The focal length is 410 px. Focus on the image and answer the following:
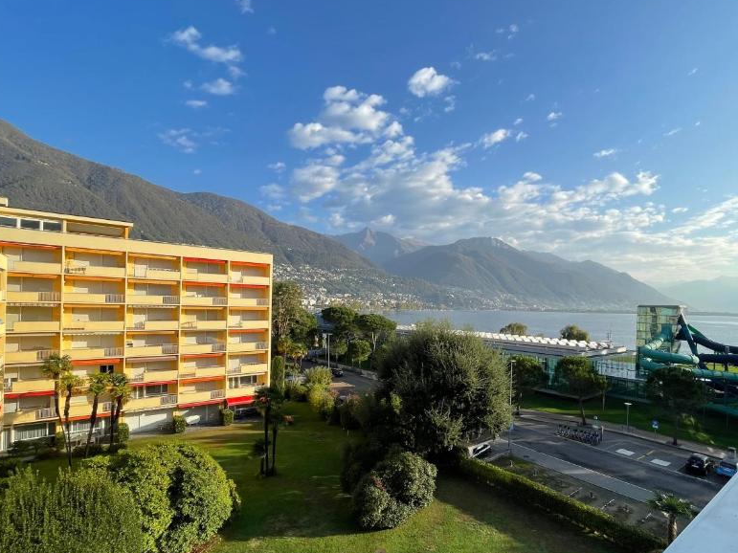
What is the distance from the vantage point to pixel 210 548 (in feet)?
40.4

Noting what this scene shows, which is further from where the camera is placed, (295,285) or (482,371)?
(295,285)

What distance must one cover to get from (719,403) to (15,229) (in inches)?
1777

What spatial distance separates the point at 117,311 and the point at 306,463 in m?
13.8

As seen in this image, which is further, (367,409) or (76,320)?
(76,320)

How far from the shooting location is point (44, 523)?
8.84 metres

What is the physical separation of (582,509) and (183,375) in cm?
2243

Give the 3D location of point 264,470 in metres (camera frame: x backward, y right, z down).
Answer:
(-17.87, -4.40, 8.48)

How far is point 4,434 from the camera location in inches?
865

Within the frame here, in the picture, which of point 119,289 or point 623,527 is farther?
point 119,289

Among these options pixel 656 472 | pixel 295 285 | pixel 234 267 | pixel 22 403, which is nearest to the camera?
pixel 656 472

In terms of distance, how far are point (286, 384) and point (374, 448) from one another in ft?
57.2

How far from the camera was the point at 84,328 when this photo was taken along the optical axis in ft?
77.1

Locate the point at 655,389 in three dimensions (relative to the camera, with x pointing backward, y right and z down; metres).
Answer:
(-24.03, 18.48, 7.36)

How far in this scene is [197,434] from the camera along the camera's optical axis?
2449cm

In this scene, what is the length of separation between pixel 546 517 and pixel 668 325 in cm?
3460

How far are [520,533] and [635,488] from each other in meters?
6.88

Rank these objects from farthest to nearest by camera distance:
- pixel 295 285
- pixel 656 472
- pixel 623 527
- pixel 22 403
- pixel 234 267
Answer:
pixel 295 285, pixel 234 267, pixel 22 403, pixel 656 472, pixel 623 527

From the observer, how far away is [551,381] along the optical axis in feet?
114

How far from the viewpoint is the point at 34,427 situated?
75.3 ft

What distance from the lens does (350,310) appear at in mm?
54594

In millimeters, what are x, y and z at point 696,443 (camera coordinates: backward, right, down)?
(-21590, 19442, 9945)

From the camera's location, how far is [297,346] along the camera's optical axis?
33618 mm
